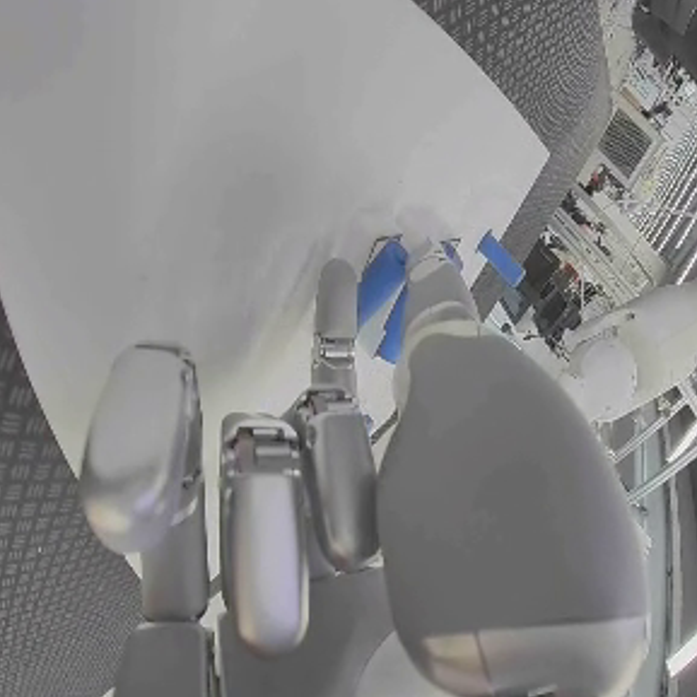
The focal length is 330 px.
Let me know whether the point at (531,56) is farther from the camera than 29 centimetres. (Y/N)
N

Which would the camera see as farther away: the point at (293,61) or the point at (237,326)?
point at (237,326)

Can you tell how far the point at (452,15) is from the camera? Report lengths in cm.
9.1

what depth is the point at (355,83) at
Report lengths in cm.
8.6

